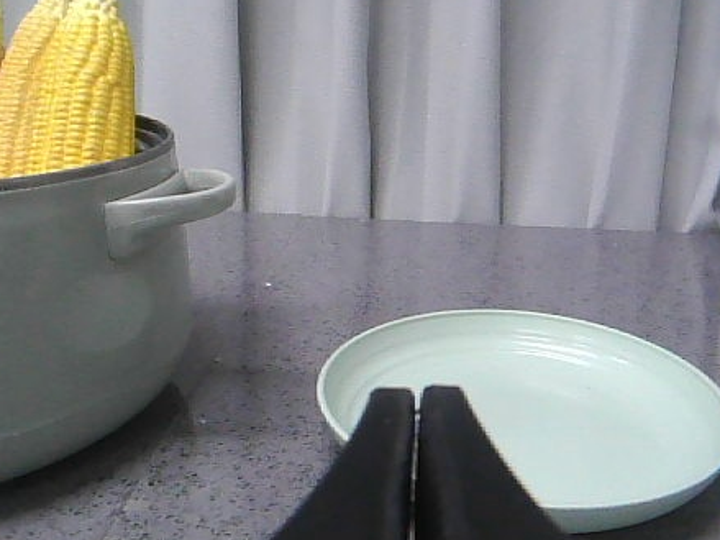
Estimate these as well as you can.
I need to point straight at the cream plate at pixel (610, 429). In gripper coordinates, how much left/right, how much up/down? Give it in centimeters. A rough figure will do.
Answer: 10 to the right, then 16 down
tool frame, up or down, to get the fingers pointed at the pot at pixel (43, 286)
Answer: down
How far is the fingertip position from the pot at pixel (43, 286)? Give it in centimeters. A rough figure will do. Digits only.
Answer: 25
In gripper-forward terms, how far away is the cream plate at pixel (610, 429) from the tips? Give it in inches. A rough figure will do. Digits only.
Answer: 10
